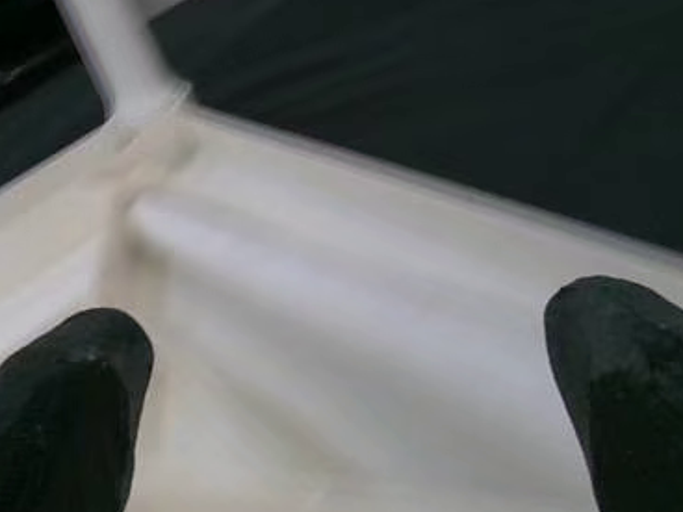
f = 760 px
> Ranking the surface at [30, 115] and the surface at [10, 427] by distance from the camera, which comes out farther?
The surface at [30, 115]
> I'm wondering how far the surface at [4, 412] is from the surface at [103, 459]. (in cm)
Around 1.4cm
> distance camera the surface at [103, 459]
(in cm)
Around 8.0cm
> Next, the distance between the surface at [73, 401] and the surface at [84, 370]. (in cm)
Around 0.5cm
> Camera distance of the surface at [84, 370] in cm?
Around 8.0cm
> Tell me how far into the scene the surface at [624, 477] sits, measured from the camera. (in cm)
Around 8.1cm
